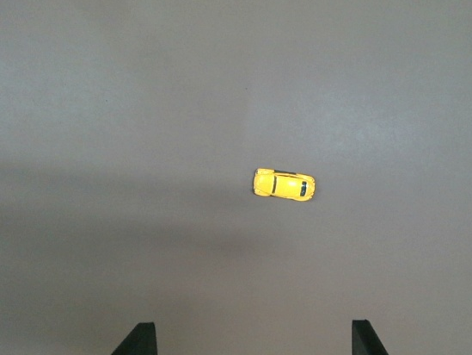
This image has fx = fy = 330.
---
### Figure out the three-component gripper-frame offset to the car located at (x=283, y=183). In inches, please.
right: 1.0, then up: 2.0, then forward: 15.6

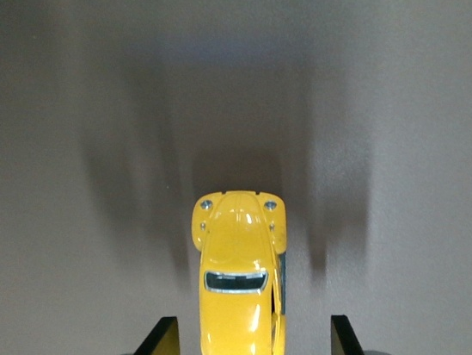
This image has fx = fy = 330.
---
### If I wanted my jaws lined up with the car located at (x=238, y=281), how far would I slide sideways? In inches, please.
left: 0.2

